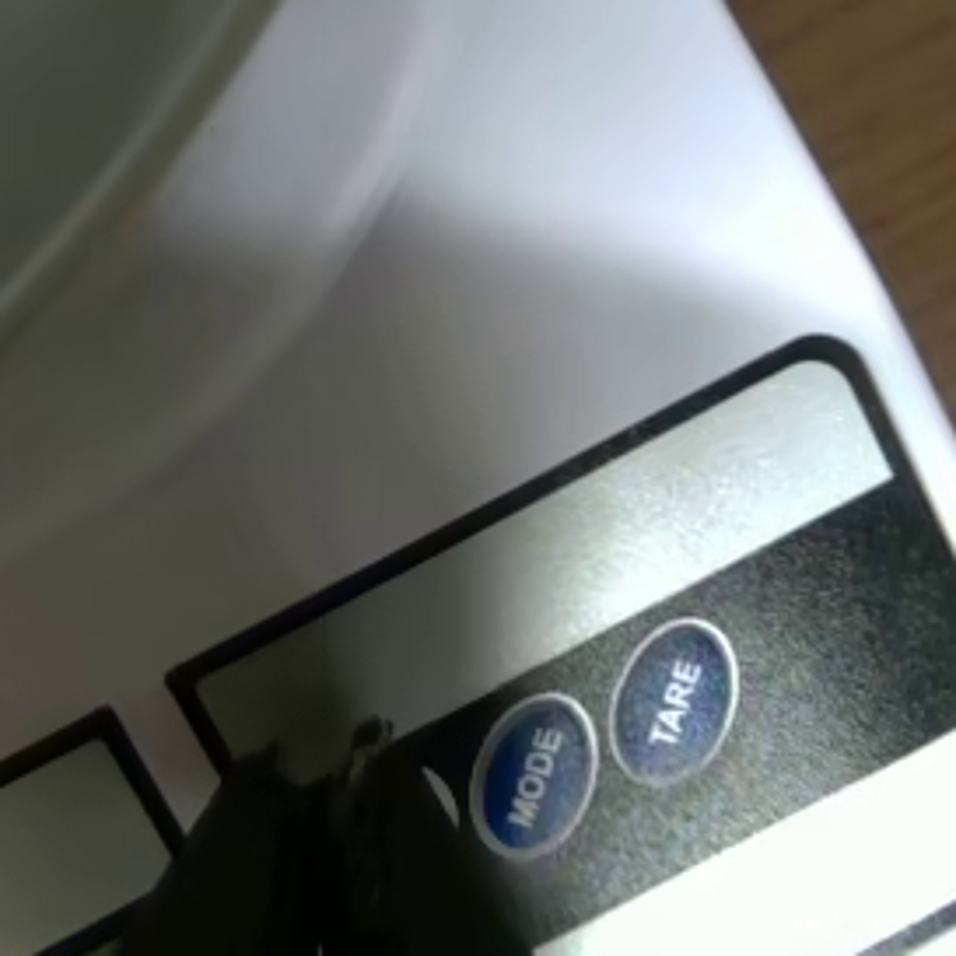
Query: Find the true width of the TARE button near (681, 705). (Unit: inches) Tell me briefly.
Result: The TARE button near (681, 705) measures 0.4 inches across.
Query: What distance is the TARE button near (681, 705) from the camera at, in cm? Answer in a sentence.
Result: The z-distance from the camera to the TARE button near (681, 705) is 10.4 centimeters.
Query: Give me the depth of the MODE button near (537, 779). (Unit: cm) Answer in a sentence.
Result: The z-distance from the camera to the MODE button near (537, 779) is 10.4 centimeters.
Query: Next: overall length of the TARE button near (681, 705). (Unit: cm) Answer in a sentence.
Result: The true length of the TARE button near (681, 705), not its pixel size, is 1.6 centimeters.
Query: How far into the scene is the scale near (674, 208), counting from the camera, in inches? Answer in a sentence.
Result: In this image, the depth of the scale near (674, 208) is roughly 4.0 inches.
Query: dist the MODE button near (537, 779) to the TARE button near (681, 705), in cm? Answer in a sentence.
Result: The vector from the MODE button near (537, 779) to the TARE button near (681, 705) has a length of 1.5 centimeters.
